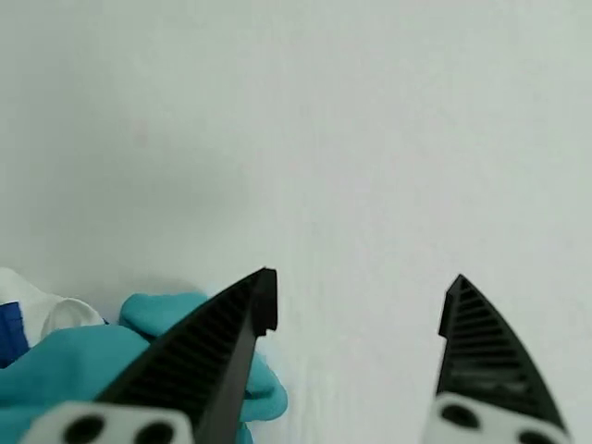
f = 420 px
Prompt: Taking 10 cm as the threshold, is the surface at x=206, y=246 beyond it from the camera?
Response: yes

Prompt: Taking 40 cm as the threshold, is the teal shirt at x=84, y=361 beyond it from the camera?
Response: no

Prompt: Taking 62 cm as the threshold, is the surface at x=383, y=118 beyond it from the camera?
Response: no

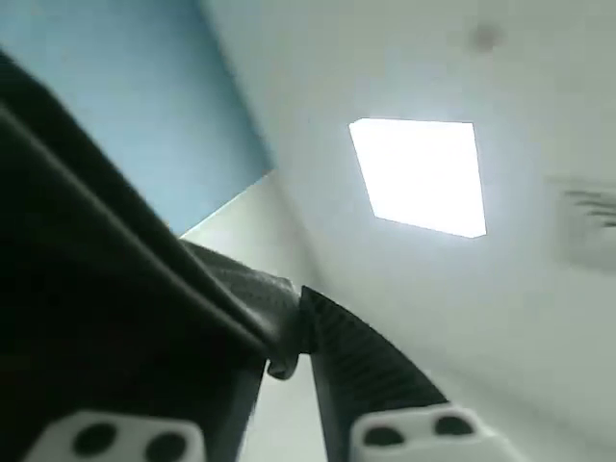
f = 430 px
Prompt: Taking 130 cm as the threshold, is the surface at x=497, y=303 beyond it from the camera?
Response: yes

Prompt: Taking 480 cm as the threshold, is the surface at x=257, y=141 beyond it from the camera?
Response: no

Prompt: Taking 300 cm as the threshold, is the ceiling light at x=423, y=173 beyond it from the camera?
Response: no

